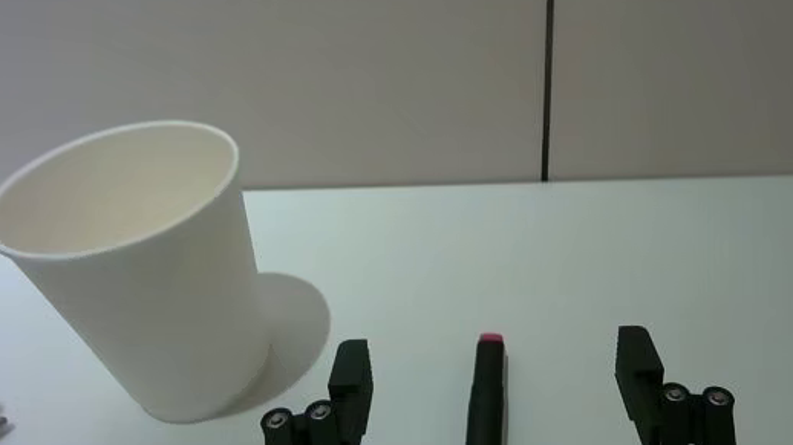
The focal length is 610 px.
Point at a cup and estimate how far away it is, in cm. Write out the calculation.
Location: (124, 225)
Endpoints: (105, 130), (151, 415)
Apparent size = √((151 − 105)² + (415 − 130)²) = 289 px
Physical size ≈ 13.2 cm
Depth = focal length × physical size / apparent size = 610 × 13.2 / 289 = 27.9 cm
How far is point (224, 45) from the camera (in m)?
0.360
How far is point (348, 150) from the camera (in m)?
0.405
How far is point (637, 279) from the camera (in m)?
0.336
